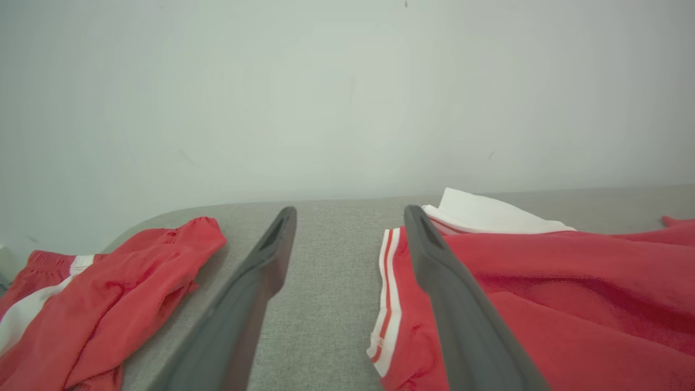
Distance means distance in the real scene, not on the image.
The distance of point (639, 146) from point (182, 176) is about 934 mm.
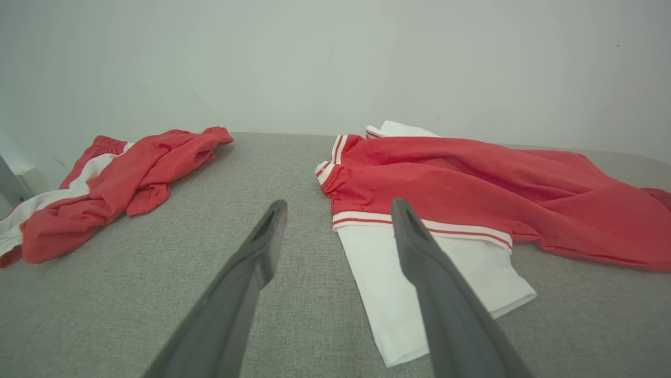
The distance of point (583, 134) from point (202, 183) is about 922 mm.
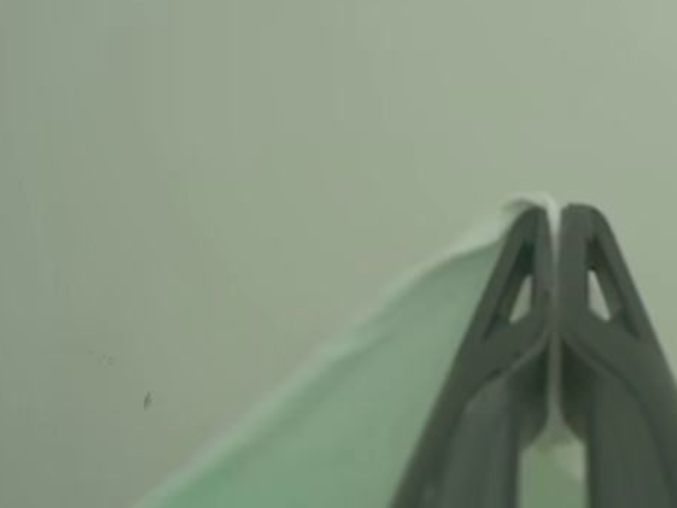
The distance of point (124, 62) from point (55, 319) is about 161 mm.
